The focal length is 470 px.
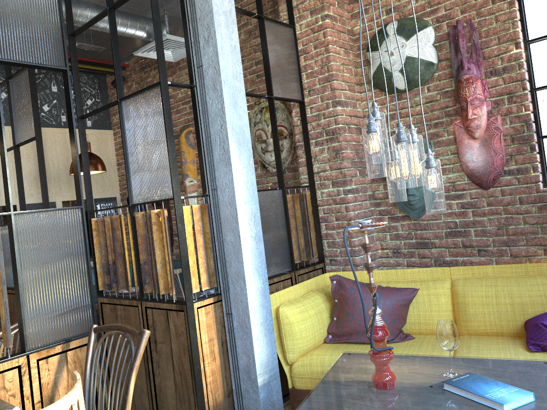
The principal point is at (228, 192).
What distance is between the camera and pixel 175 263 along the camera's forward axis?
16.9 feet

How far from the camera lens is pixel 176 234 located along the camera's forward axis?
541 centimetres

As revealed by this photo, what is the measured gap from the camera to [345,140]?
3.49 meters

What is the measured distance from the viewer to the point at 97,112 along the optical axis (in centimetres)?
319

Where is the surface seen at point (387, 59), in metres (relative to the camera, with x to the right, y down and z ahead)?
(1.15, -0.97, 3.43)

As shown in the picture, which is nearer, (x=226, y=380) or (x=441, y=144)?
(x=226, y=380)

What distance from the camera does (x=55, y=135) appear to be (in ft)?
18.4

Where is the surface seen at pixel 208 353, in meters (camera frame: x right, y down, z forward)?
(-0.12, 0.92, 2.70)

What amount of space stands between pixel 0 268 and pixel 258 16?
95.7 inches

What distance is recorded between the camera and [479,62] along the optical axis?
3078mm

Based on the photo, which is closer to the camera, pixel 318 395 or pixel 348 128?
pixel 318 395

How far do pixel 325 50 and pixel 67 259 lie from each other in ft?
7.95

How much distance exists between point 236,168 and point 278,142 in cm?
78

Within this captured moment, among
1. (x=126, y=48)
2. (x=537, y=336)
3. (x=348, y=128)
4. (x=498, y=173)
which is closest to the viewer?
(x=537, y=336)

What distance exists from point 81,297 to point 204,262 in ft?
2.62

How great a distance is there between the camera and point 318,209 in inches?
144

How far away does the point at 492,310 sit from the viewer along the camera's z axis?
2.82m

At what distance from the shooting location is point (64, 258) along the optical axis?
2.15 meters

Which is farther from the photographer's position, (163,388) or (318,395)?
(163,388)

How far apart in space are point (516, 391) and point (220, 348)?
60.4 inches

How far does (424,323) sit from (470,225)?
2.54 feet

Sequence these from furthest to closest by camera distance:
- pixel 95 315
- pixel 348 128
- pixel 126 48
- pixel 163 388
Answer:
pixel 126 48 → pixel 348 128 → pixel 163 388 → pixel 95 315

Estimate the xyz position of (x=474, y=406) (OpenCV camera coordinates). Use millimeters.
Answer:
(895, 778, 1714)
